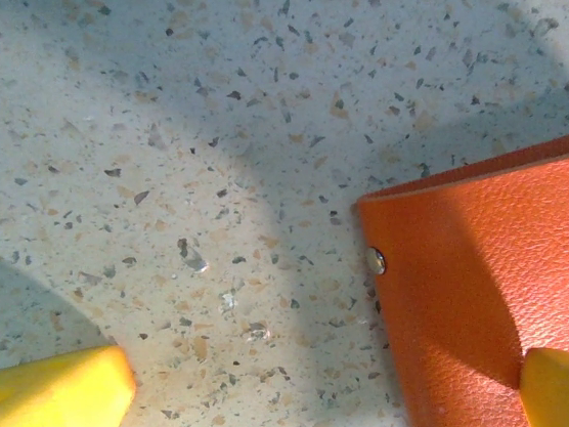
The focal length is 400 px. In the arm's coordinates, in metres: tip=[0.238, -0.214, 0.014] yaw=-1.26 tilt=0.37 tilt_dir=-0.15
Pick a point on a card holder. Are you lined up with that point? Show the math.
Card holder: pixel (498, 296)
Going straight down, the gripper lands at: (315, 356)
Offset right in the image ≈ 0.037 m
Offset up in the image ≈ 0.018 m
Image right, in the arm's axes = (cos(yaw), sin(yaw)) = (cos(-1.26), sin(-1.26)) = (0.306, -0.952)
Image up, in the arm's axes = (-sin(yaw), cos(yaw)) = (0.952, 0.306)
Move = offset right × image right + offset up × image up = 0.037 × (0.306, -0.952) + 0.018 × (0.952, 0.306) = (0.028, -0.030) m
Goal = tip + move = (0.238, -0.214) + (0.028, -0.030) = (0.266, -0.244) m
Length of the move = √(0.028² + (-0.030)²) = 0.041 m
Lined up (within 0.02 m)? 0.041 ≥ 0.02, so no
